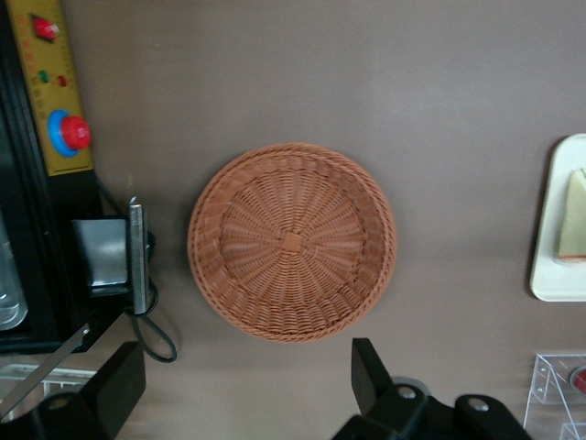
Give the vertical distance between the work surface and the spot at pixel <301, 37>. 0.000 m.
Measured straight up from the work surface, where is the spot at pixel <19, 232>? 0.145 m.
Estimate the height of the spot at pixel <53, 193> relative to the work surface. 0.110 m.
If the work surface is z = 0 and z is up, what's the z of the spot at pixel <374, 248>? 0.034 m.
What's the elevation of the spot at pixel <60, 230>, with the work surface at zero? 0.113 m.
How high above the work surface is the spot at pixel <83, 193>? 0.045 m.
